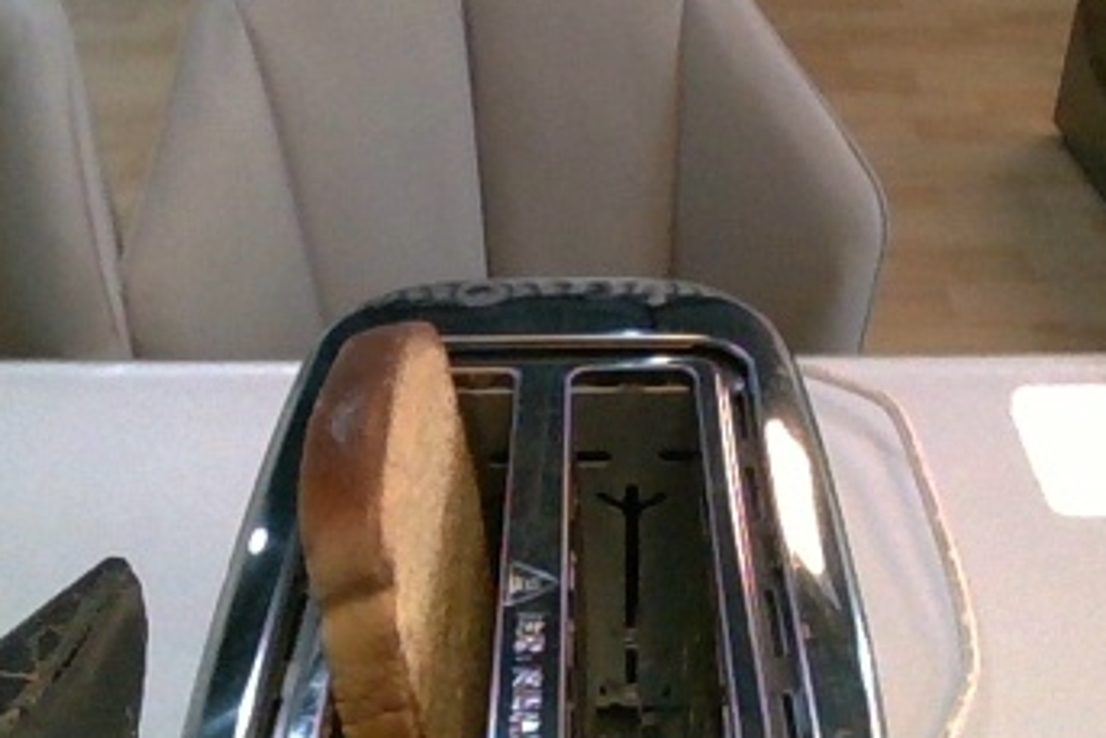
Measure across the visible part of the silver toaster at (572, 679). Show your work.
Real span: about 15.3 cm
Opposite edges: (198, 679), (875, 679)
Span in the image = 875 - 198 = 677 px
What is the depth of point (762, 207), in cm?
88.2
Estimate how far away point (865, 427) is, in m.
0.66
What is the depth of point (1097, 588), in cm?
56.4
